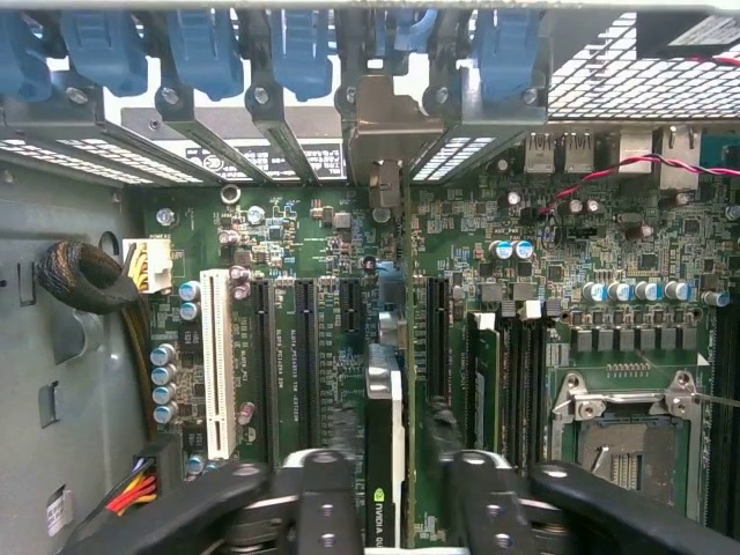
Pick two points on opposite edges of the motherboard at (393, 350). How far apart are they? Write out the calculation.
Actual size: about 27.2 cm
Edge pixels: (152, 363), (716, 334)
Size in pixels = sqrt((716 - 152)^2 + (363 - 334)^2) = 565 px
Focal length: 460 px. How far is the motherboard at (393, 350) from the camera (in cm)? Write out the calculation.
Depth = focal length * actual size / size in pixels = 460 * 27.2 / 565 = 22.1 cm
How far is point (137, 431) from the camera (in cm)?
21.4
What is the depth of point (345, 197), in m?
0.212
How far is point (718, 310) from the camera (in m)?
0.222
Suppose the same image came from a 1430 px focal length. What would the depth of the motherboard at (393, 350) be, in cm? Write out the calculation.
Depth = focal length * actual size / size in pixels = 1430 * 27.2 / 565 = 68.8 cm
